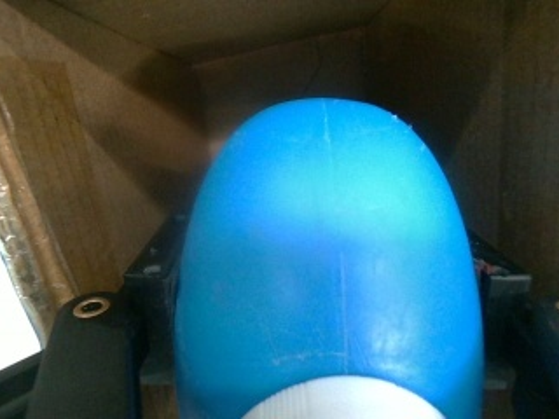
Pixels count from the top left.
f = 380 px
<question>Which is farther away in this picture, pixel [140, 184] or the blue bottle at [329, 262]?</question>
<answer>pixel [140, 184]</answer>
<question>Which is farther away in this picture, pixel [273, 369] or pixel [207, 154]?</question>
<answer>pixel [207, 154]</answer>
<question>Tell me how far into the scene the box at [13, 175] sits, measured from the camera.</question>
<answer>about 62 millimetres</answer>
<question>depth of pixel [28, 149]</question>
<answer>about 66 millimetres</answer>
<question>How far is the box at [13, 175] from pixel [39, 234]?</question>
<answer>about 12 millimetres</answer>
